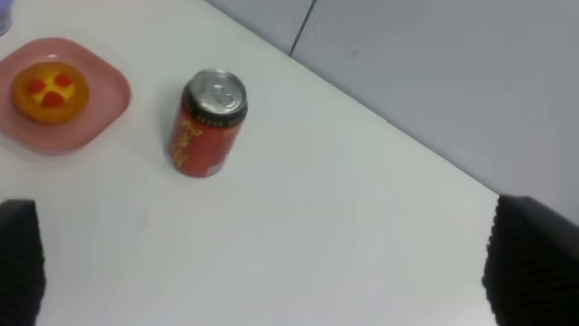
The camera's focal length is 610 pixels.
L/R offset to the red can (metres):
0.04 left
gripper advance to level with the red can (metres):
0.40
